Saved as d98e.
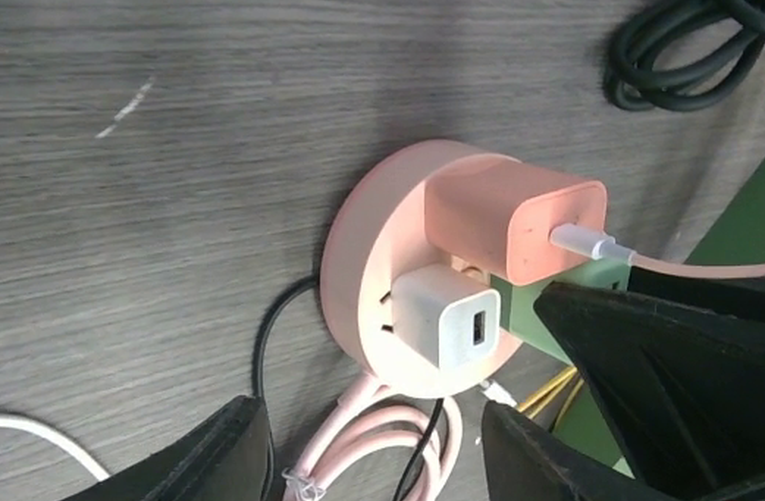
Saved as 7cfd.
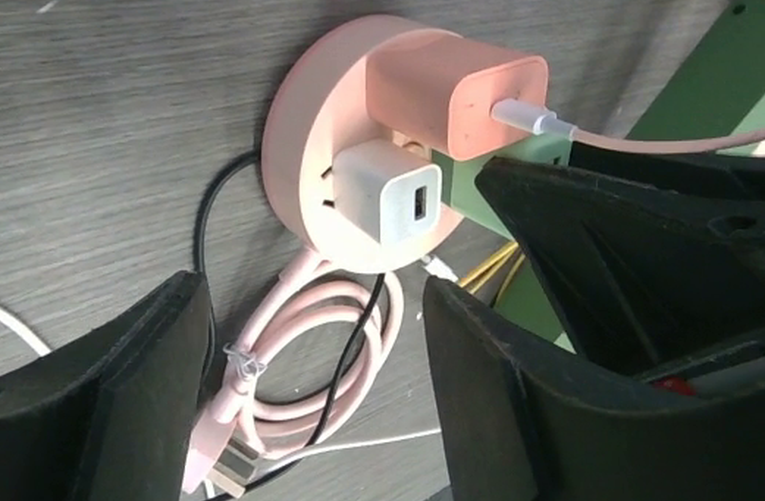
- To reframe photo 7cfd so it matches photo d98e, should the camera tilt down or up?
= up
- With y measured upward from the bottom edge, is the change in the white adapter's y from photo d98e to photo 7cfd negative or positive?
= positive
